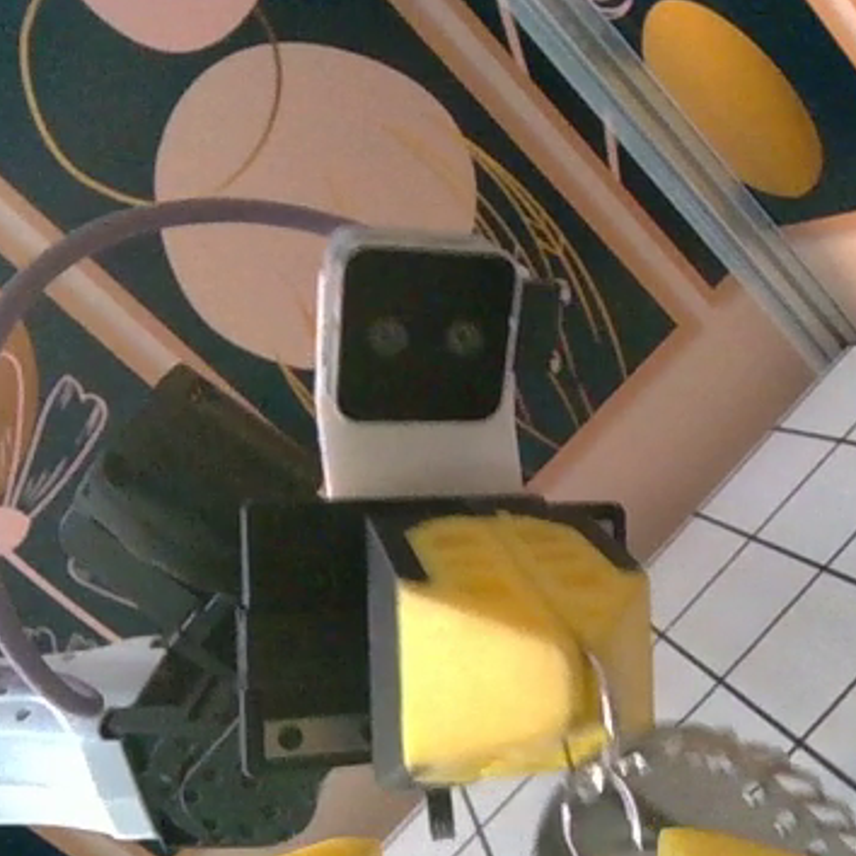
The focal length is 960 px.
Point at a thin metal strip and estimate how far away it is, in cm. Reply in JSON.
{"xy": [579, 37], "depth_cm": 76.1}
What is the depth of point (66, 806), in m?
0.34
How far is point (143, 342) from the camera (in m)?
0.76
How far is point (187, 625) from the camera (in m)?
0.31
